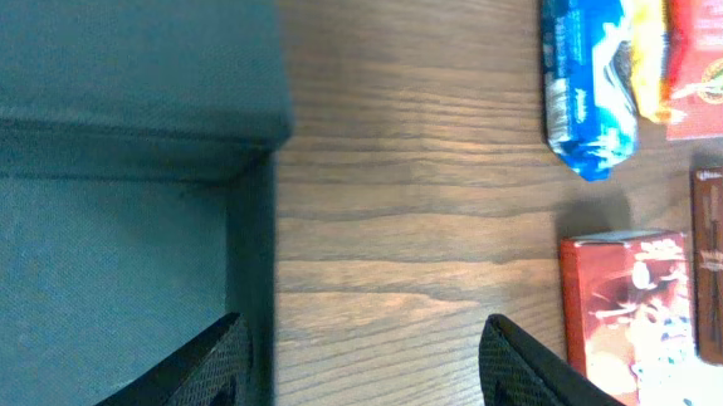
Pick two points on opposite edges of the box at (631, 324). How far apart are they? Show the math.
Actual span: about 6.8 cm
Opposite edges: (565, 329), (692, 320)
Span in pixels = sqrt((692 - 565)^2 + (329 - 320)^2) = 127 px
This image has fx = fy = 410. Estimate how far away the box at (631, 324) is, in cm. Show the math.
Depth = focal length * actual span / span in pixels = 410 * 6.8 / 127 = 22.0 cm
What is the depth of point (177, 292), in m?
0.155
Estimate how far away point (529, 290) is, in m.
0.239
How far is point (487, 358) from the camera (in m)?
0.091
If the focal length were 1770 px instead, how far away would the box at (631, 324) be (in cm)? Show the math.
Depth = focal length * actual span / span in pixels = 1770 * 6.8 / 127 = 94.8 cm
